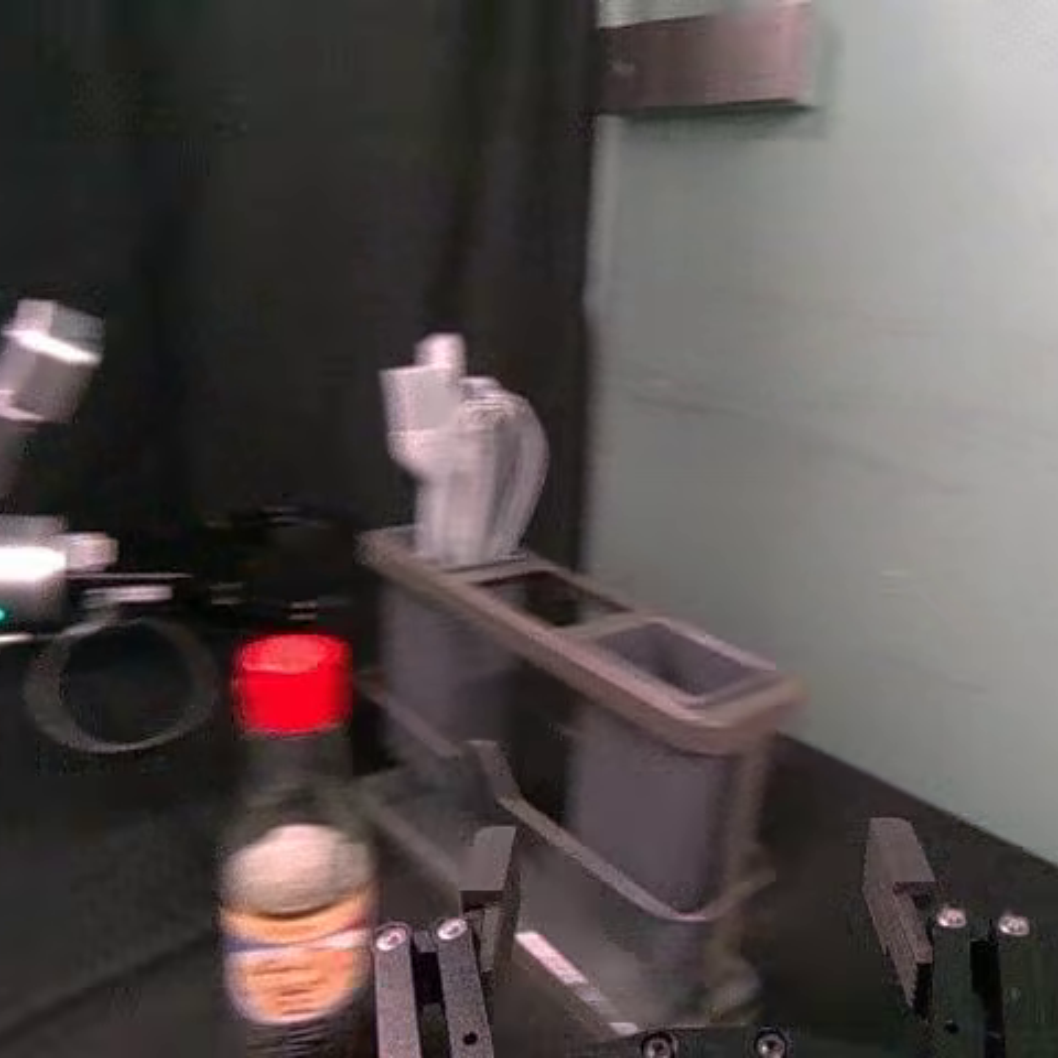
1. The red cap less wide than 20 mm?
no
